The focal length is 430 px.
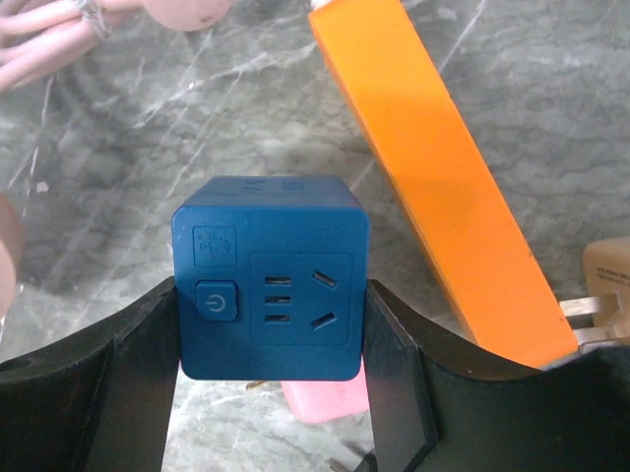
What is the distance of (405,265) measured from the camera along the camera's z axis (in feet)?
0.68

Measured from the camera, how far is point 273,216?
12.4 cm

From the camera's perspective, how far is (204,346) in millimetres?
130

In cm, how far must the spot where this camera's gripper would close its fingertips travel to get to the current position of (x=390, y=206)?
8.3

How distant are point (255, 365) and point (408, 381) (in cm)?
5.8

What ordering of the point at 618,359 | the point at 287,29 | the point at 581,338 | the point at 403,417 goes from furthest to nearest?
the point at 287,29 → the point at 581,338 → the point at 403,417 → the point at 618,359

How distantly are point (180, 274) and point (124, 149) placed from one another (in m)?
0.13

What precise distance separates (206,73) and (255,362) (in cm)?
15.4

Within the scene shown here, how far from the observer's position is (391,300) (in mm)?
119

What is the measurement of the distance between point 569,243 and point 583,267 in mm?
12

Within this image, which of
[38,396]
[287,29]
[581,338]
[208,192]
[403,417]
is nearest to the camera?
[38,396]

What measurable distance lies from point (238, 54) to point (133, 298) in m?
0.14

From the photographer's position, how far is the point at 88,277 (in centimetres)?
23.3

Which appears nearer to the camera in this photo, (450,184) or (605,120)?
(450,184)

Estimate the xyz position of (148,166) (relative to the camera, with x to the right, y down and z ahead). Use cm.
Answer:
(-9.0, -3.7, 22.4)

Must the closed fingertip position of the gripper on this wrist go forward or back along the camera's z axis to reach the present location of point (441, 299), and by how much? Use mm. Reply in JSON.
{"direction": "forward", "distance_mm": 57}

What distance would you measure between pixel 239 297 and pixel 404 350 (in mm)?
57

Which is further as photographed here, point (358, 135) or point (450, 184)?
point (358, 135)

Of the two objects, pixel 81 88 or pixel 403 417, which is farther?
pixel 81 88

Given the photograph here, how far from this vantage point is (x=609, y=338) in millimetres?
176

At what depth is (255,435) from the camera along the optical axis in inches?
8.79

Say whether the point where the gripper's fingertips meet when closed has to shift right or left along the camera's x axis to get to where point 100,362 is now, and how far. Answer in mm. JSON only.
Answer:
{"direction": "left", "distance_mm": 27}

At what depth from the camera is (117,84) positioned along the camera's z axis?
8.81 inches

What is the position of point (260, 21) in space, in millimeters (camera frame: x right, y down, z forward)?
(-28, -107, 210)

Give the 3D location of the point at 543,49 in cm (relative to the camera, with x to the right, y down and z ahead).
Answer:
(10.1, -8.3, 19.3)

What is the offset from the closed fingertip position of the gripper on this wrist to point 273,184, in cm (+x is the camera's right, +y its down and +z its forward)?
(-0.2, -3.7, 0.9)

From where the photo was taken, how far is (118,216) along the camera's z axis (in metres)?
0.23
